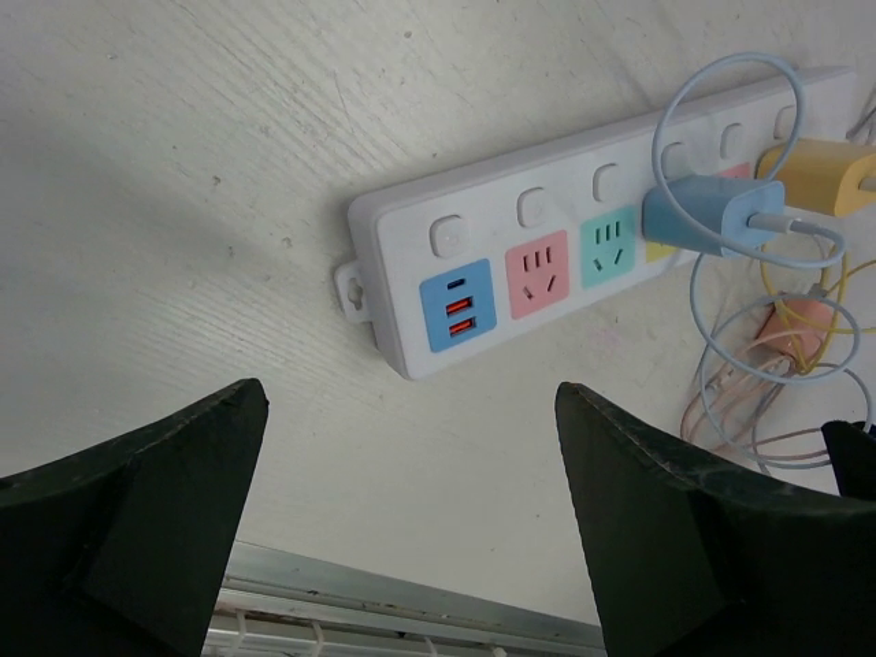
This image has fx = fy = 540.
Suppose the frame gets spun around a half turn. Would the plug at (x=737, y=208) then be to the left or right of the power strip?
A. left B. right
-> A
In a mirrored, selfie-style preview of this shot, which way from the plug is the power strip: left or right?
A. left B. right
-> B
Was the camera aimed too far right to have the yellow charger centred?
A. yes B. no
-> B
